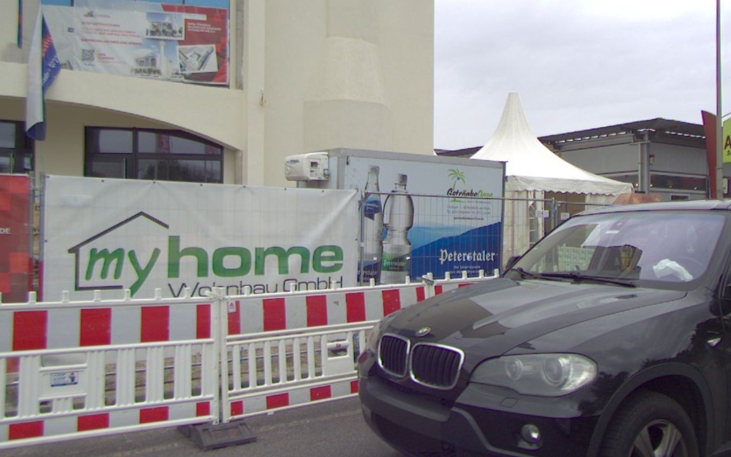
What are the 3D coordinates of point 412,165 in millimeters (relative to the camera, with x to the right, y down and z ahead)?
(725, -925, 9517)

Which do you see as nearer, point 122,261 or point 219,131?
point 122,261

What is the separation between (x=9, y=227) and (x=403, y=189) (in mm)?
5446

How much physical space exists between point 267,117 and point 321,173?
254 inches

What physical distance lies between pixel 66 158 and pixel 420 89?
931cm

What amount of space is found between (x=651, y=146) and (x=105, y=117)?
713 inches

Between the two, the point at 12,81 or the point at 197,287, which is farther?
the point at 12,81

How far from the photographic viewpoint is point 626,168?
2261 centimetres

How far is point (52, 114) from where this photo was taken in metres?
13.8

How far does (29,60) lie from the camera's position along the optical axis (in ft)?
39.1

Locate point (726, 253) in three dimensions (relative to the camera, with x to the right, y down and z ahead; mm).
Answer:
(2648, 175, 4531)

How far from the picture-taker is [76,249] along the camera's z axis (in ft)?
19.4

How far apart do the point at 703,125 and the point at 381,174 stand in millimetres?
16141

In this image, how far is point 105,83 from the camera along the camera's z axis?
12837 millimetres

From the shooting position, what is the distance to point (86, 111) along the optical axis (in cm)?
1406

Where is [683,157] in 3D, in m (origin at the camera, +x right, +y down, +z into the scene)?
(12.02, -2.57, 23.30)

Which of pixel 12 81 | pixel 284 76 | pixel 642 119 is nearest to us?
pixel 12 81

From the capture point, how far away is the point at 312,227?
23.8ft

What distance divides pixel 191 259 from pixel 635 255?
434 cm

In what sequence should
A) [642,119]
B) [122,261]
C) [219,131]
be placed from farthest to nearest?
[642,119]
[219,131]
[122,261]

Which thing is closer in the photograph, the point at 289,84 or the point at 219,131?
the point at 219,131

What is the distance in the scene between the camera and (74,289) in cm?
589

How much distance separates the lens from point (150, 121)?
1441 centimetres
